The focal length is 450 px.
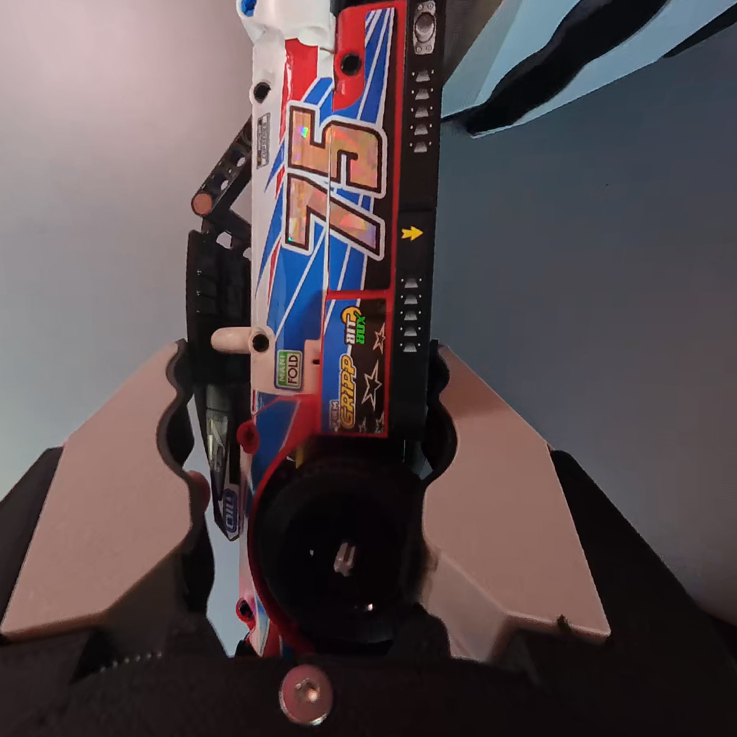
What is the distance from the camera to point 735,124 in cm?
20.7

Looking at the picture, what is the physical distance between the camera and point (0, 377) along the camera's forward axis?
25.5 centimetres

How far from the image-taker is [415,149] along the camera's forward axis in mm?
105

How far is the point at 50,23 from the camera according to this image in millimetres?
235

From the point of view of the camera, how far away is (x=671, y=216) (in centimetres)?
21.2

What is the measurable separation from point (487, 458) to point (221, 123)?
8.76 inches

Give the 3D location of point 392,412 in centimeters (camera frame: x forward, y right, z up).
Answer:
(10.4, 0.5, -1.0)

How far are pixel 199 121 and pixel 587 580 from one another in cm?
25.6

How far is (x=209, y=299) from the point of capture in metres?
0.128

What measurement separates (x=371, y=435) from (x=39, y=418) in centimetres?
25.3

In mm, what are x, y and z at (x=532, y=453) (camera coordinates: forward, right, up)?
(95, 32, -17)

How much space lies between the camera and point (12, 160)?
9.58 inches

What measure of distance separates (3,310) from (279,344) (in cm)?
24.8

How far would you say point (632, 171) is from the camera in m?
0.212

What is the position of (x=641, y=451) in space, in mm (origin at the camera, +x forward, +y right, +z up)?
(219, 120, -38)

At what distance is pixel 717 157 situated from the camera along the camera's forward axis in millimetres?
209
